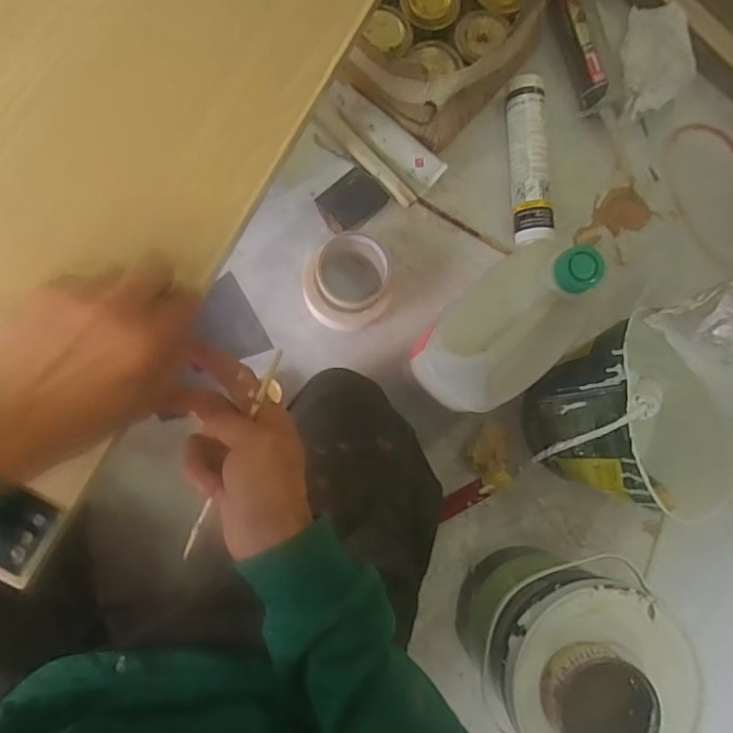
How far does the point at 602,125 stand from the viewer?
2.598ft

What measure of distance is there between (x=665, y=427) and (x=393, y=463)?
0.35m

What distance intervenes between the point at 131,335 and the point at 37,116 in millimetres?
199

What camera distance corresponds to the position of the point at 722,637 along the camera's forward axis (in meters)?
0.78

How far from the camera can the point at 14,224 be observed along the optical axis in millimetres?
380

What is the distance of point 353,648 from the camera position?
1.146 ft

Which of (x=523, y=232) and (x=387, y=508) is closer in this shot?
(x=387, y=508)

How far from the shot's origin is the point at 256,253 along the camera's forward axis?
0.76 m

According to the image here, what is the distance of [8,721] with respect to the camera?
41.5 cm

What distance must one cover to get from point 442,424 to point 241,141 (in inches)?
17.59

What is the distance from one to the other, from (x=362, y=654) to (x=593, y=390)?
392mm

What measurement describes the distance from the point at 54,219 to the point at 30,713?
33.7cm

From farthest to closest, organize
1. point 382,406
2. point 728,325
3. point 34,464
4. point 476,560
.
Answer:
point 476,560, point 382,406, point 728,325, point 34,464

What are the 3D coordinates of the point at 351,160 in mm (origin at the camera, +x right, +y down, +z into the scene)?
(-19, -261, 769)

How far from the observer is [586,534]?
757 mm

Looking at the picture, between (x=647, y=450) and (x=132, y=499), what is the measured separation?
626 millimetres

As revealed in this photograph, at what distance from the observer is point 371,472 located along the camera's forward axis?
575 millimetres

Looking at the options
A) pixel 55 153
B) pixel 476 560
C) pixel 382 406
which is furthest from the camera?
pixel 476 560

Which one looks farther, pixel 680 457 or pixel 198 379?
pixel 680 457

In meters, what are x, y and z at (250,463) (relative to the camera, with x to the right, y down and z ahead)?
(-0.069, 0.058, 0.363)

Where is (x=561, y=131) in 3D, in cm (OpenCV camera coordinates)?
(26.1, -31.5, 81.1)

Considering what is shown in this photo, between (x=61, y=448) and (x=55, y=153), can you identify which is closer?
(x=61, y=448)

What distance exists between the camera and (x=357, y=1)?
1.354 ft
